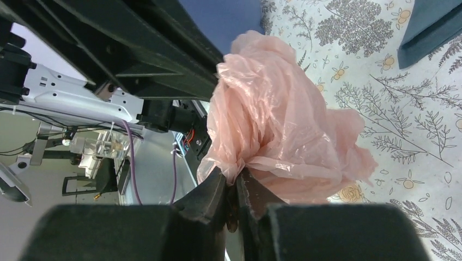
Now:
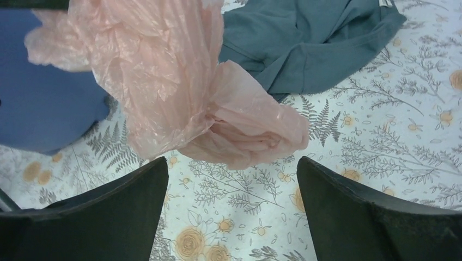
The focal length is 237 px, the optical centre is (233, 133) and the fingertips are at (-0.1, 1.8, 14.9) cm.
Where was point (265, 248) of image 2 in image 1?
[408, 203]
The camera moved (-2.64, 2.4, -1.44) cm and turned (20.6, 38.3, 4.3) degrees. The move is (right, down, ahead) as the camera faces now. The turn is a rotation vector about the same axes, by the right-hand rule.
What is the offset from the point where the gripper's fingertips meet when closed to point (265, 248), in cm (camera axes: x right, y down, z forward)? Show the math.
Match in image 1: (408, 203)
Lens distortion: small
With the camera's turn undone = (408, 203) rotated by (-20.6, -38.3, -4.3) degrees = (242, 276)
Disparity in y = 276 - 248 = 28 px
Pixels from centre = 276 - 133 = 143 px
Depth = (focal length * move down - pixels from centre * move ahead) / disparity = (237 * 2.4 - 143 * (-1.44)) / 28 = (568.8 - (-205.92)) / 28 = 774.72 / 28 = 27.7 cm
Right of the camera ~ 3.8 cm
Down from the camera ~ 13.6 cm
From the fingertips = (right, down, depth) - fingertips = (3.8, 13.6, 27.7) - (-0.1, 1.8, 14.9) = (3.9, 11.8, 12.8) cm
Is that point where the fingertips would close? no
